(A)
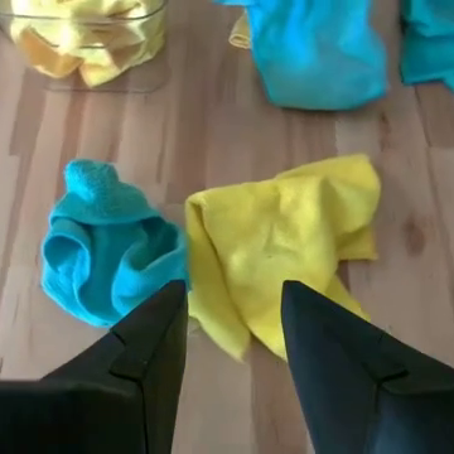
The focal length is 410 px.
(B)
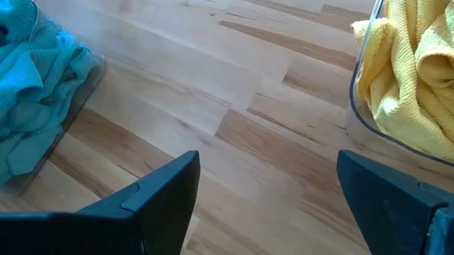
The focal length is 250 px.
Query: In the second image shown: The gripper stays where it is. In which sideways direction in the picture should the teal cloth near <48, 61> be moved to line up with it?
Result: right
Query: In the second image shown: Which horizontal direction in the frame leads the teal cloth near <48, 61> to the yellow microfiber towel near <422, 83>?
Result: right
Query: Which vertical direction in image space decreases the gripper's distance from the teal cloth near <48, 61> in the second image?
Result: up
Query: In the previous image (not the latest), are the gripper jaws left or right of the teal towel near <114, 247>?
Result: right
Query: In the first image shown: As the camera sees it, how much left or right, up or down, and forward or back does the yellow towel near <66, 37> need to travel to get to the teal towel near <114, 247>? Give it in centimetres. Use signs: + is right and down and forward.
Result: [5.5, 18.9, -4.9]
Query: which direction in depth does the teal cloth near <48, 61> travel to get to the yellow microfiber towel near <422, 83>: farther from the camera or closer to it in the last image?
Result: closer
